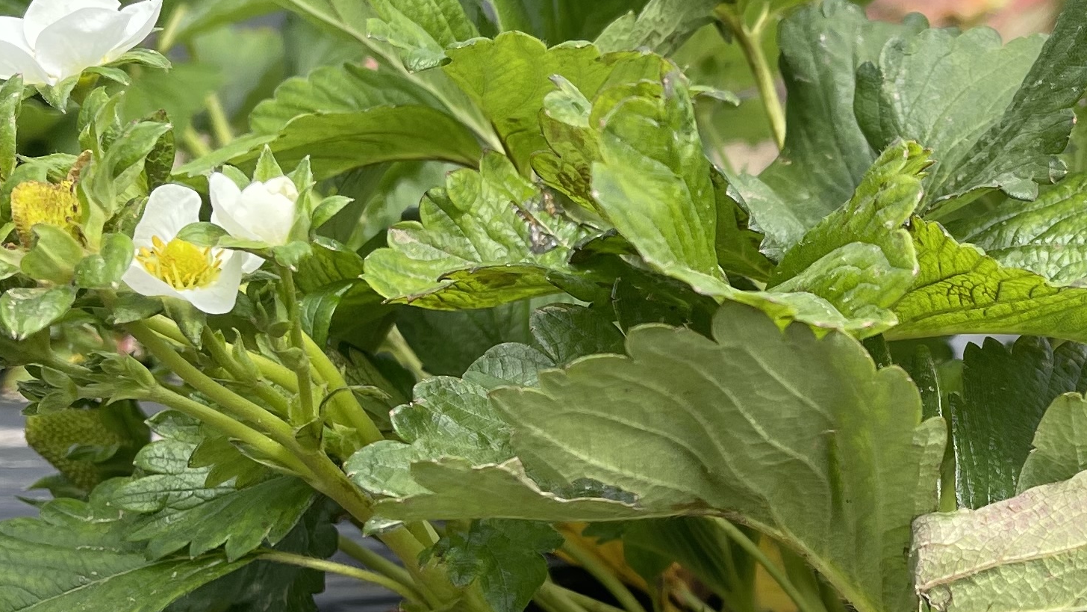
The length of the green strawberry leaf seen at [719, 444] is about 71 millimetres.
